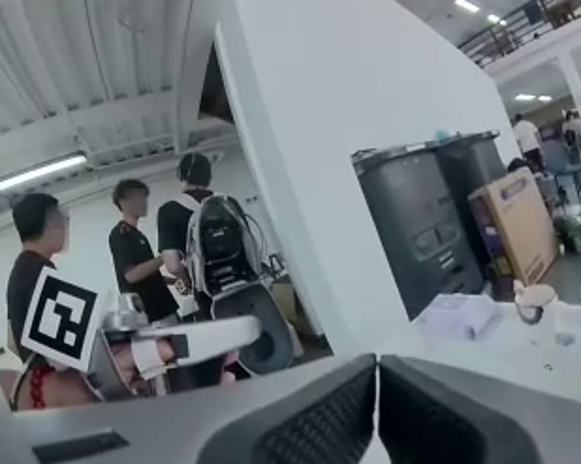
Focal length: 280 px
Between point (365, 59) and point (262, 250), the object deeper in the scene is point (365, 59).
Looking through the camera, point (322, 147) is about 0.9 metres away.
Point (219, 115) and point (322, 147) are 2.7 metres apart.
Seen from the camera, point (256, 106) lies at a depth of 0.9 metres.
Straight-line distance, point (262, 250) to point (256, 106): 0.8 metres.
The z-distance from the camera to point (418, 47) is 2.4 metres.
Point (510, 38) appears at a camera distance of 4.0 metres.
In camera coordinates, point (219, 115) has a depth of 3.2 metres.
